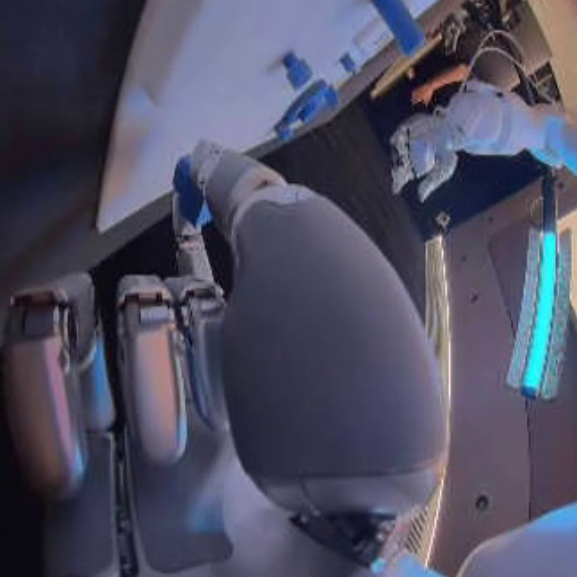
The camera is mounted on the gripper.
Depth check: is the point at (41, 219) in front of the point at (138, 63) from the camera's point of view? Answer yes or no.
no
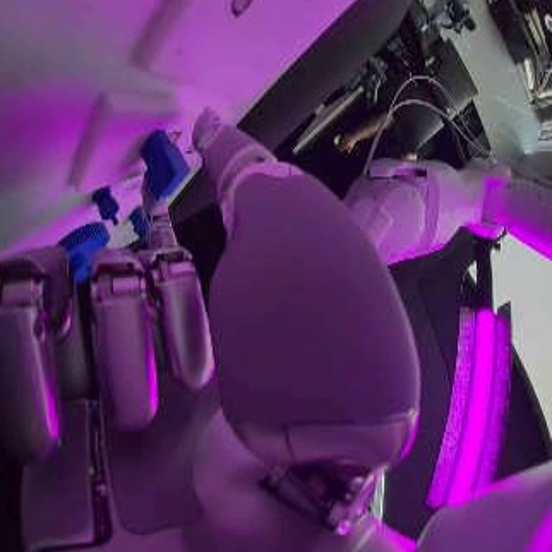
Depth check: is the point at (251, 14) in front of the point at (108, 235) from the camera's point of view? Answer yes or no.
yes
